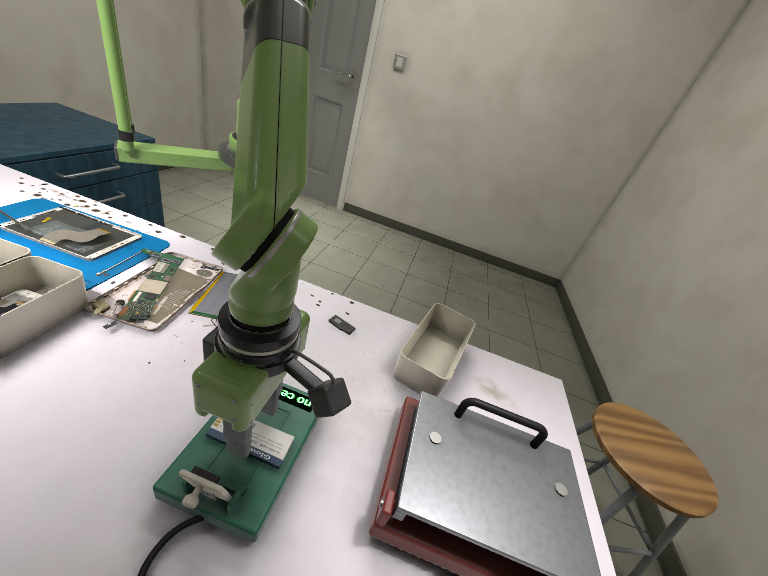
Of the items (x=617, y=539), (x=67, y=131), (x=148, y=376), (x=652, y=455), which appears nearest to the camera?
(x=148, y=376)

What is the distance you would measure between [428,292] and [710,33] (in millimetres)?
2179

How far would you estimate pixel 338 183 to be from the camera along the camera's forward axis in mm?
2868

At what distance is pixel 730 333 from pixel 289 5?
1.716m

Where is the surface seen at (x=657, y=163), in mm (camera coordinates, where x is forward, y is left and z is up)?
(2058, -1717, 781)

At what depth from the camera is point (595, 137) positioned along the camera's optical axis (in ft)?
7.353

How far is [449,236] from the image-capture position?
2846mm

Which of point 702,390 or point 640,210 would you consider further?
point 640,210

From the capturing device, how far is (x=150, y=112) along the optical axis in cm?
240.1

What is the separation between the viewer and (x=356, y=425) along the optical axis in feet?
1.462

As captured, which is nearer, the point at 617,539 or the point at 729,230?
the point at 617,539

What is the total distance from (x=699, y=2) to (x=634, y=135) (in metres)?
0.681

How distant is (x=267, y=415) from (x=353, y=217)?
2.633 meters

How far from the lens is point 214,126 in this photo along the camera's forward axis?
114.12 inches

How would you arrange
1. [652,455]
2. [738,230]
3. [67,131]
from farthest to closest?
[738,230], [67,131], [652,455]

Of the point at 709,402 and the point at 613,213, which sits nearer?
the point at 709,402

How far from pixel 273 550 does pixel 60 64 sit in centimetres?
268.6

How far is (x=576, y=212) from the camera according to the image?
98.39 inches

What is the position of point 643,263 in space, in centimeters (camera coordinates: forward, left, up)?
(183.8, -145.5, 13.7)

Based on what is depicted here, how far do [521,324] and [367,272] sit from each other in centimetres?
108.9

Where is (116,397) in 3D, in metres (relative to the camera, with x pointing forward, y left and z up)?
(0.393, 0.321, -0.131)

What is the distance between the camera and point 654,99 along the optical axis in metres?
2.068

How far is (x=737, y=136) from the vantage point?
5.002 ft
